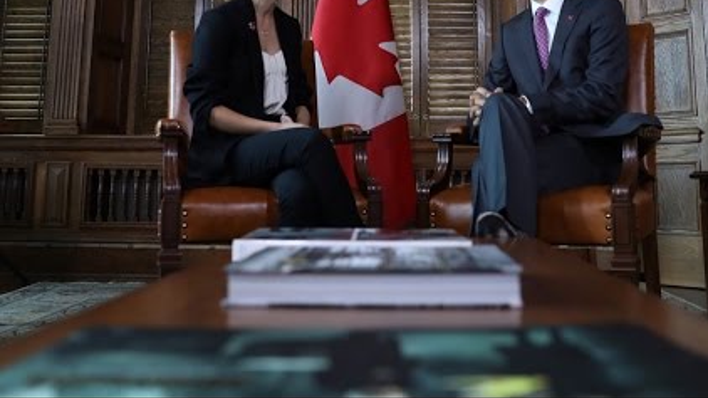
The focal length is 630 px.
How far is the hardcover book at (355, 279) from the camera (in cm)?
51.9
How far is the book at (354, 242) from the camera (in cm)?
81.5
